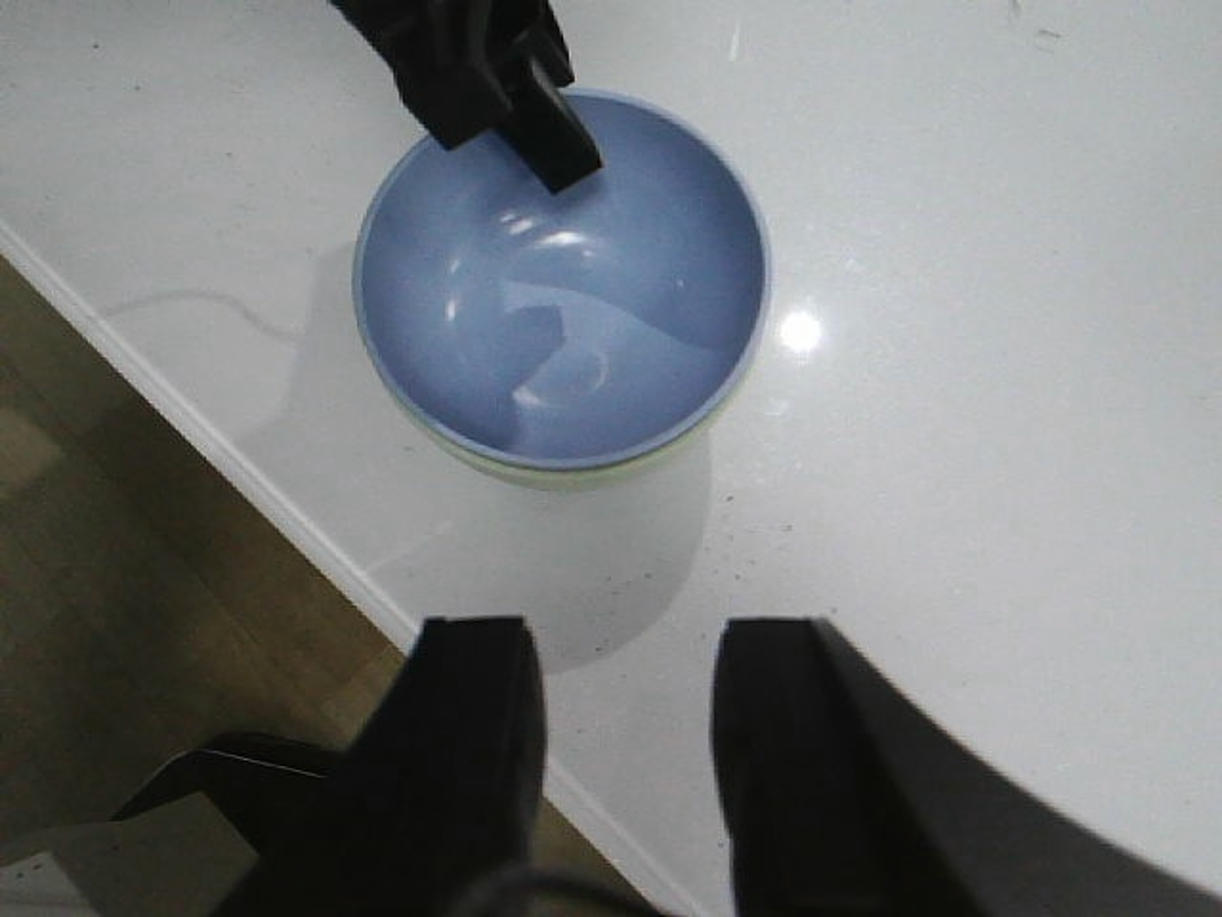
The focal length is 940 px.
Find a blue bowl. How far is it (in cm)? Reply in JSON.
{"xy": [562, 333], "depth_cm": 35.8}
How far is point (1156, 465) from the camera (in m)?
0.355
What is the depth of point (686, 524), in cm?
34.5
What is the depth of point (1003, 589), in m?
0.335
